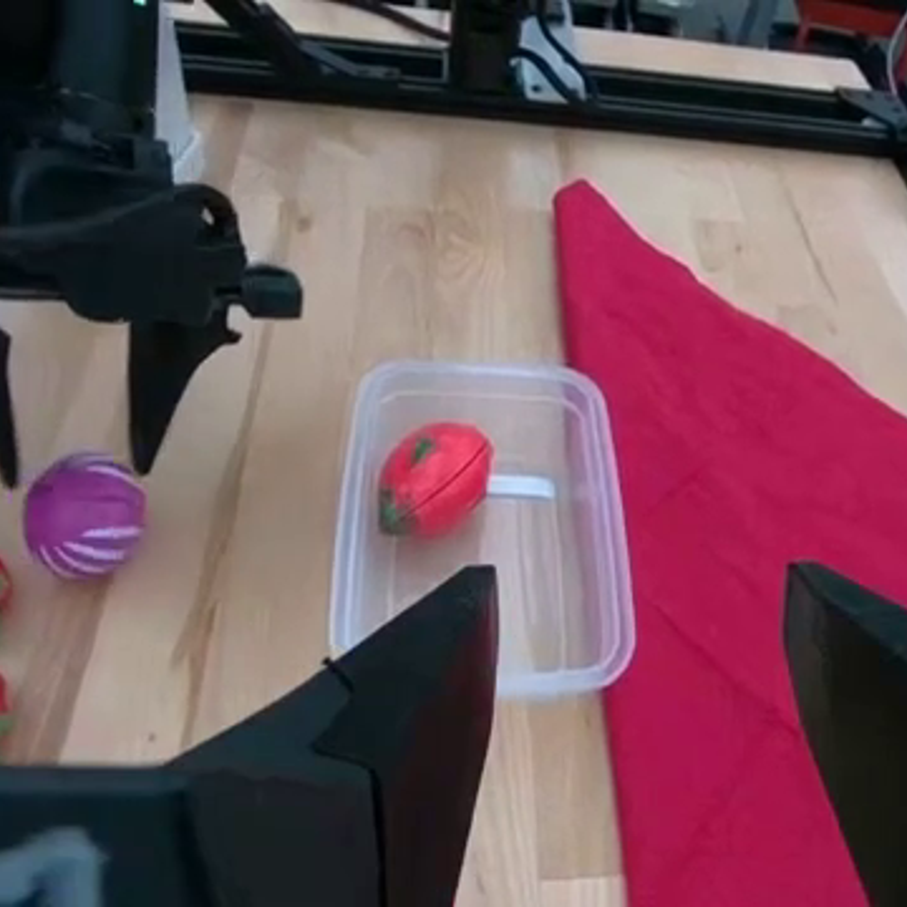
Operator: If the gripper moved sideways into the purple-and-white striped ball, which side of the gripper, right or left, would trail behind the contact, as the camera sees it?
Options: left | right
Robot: right
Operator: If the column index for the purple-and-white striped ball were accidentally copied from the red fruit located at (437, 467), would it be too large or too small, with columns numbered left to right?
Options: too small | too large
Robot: too large
